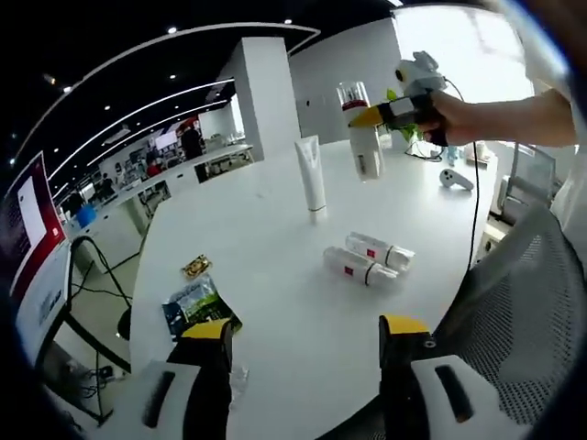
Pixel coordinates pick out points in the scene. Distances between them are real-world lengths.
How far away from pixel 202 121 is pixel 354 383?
6.083 metres

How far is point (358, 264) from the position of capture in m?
0.272

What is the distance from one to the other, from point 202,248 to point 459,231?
587 mm

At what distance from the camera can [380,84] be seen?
1.925 metres

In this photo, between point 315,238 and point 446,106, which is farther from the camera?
point 315,238

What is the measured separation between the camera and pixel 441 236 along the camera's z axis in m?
0.321

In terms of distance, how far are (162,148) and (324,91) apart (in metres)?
3.889

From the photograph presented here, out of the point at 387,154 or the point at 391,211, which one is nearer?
the point at 391,211

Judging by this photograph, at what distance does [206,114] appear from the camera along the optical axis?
4.309 metres

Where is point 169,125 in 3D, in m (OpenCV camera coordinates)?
(-3.683, -2.946, 3.812)

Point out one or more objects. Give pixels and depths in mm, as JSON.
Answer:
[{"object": "bottle", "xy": [360, 132], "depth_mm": 249}, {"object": "white table", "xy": [275, 266], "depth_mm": 332}, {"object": "standing white tube", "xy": [312, 179], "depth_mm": 379}]

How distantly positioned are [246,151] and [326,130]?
1485mm

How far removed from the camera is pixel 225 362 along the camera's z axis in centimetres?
7.1

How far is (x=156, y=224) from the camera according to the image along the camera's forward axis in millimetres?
612

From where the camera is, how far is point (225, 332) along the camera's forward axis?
0.088 m

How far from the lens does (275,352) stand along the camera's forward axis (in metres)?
0.200

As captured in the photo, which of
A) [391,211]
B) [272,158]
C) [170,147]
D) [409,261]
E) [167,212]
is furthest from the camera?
[170,147]

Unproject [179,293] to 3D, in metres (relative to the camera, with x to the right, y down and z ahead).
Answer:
(-0.230, 0.116, 0.296)
